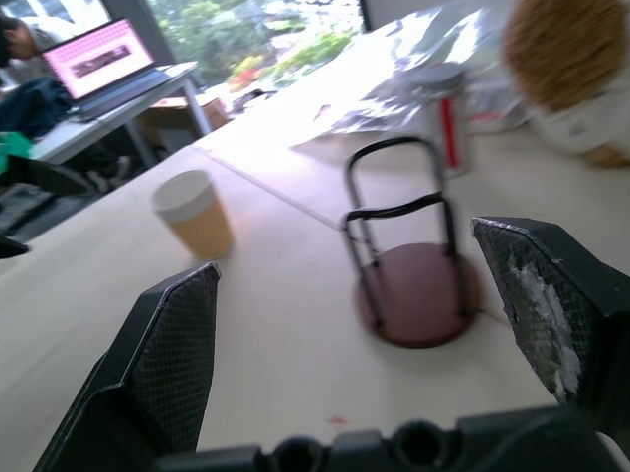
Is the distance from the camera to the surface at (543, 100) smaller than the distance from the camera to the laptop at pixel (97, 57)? Yes.
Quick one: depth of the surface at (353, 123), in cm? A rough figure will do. 50 cm.
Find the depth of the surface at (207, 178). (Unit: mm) 406 mm.
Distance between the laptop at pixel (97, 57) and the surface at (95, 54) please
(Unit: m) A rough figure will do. 0.01 m.
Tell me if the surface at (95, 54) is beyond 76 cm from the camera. Yes.
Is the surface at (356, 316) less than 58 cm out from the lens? Yes.
